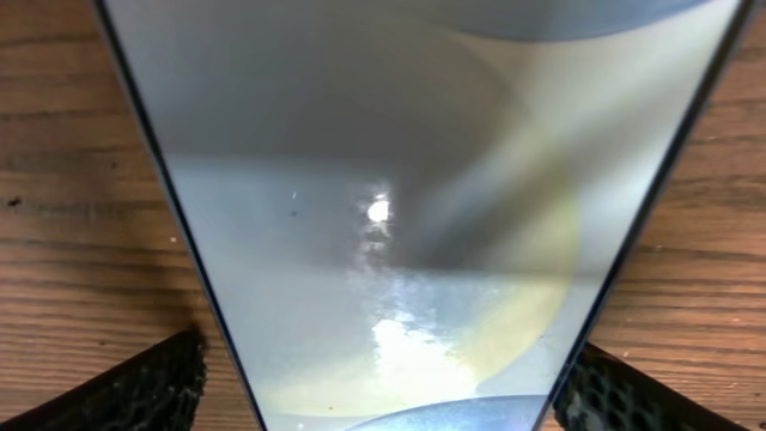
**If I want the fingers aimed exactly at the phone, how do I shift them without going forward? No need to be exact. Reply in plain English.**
Lining the jaws up with the phone requires a translation of 1 centimetre to the right and 5 centimetres up.

